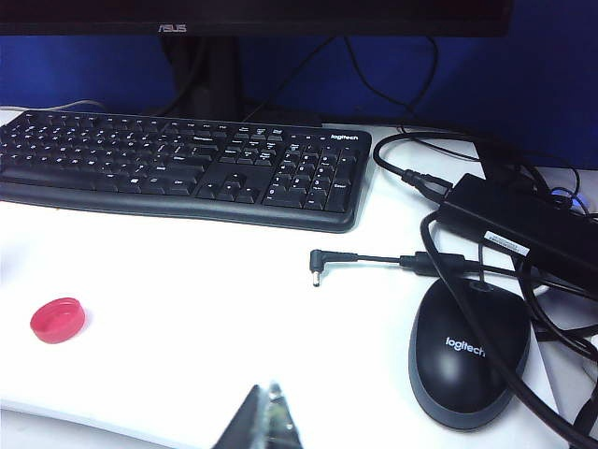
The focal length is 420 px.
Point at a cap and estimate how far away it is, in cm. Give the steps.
Location: (58, 319)
Edges: (47, 303), (70, 338)
Span in the image = √((70 − 47)² + (338 − 303)²) = 42 px
Actual span ≈ 3.0 cm
Distance = focal length × actual span ÷ span in the image = 420 × 3.0 ÷ 42 = 30.0 cm
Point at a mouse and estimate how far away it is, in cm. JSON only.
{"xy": [466, 360], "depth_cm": 22.4}
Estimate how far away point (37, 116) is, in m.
0.535
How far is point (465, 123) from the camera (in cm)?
59.3
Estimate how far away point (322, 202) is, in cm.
38.9
